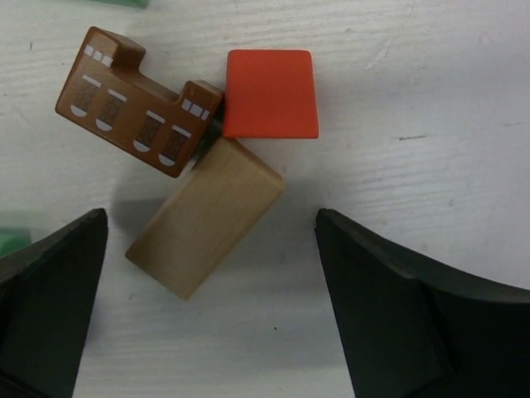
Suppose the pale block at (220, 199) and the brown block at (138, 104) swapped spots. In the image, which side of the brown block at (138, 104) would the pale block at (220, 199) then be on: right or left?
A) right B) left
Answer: B
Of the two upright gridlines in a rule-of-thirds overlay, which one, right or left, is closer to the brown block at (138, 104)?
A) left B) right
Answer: A
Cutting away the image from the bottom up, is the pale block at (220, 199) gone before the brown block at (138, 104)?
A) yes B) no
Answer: A
